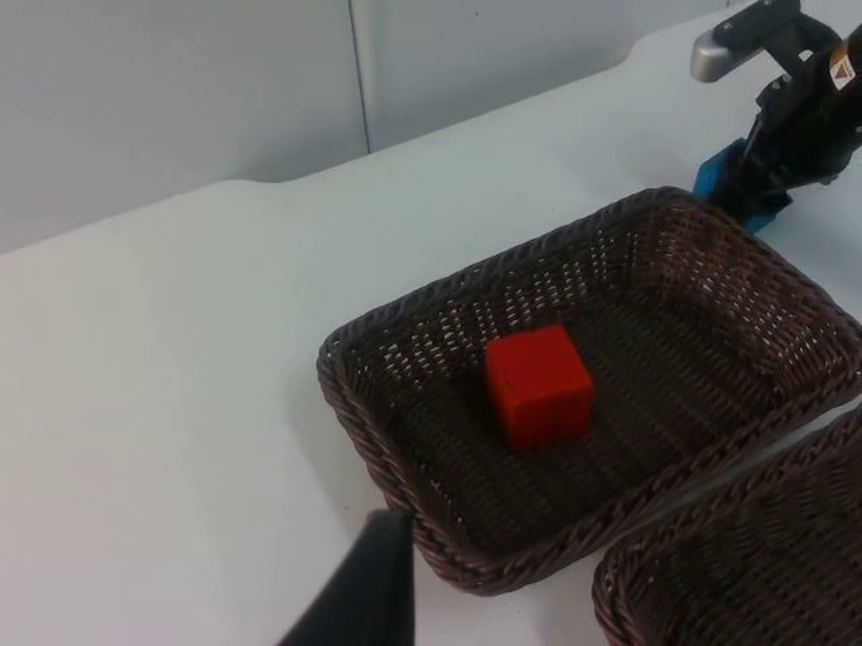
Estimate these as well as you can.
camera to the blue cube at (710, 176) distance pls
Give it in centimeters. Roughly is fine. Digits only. 61
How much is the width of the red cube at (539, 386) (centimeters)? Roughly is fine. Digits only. 6
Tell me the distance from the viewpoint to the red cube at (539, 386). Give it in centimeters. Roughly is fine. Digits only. 47
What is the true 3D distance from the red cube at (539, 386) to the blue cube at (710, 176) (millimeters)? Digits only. 249
